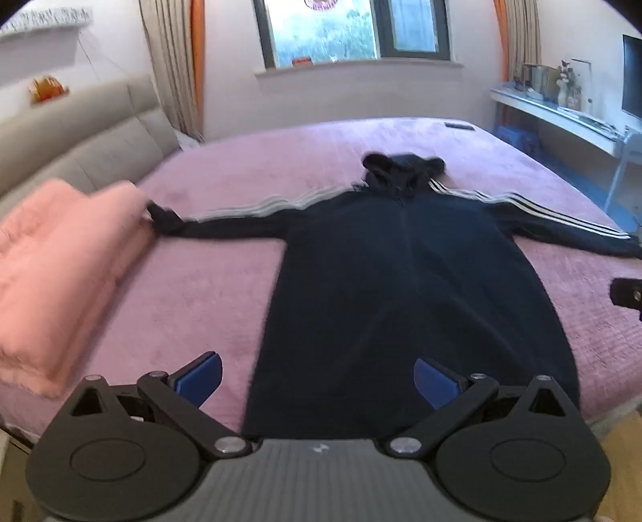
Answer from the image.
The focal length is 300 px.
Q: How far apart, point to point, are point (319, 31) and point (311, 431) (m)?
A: roughly 2.494 m
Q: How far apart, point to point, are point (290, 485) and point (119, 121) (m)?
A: roughly 1.827 m
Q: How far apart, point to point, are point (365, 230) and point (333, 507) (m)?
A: roughly 0.497 m
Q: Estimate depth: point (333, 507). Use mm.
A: roughly 44 mm
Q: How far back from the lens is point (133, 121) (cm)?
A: roughly 126.9 cm
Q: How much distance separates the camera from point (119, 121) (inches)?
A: roughly 46.2 in
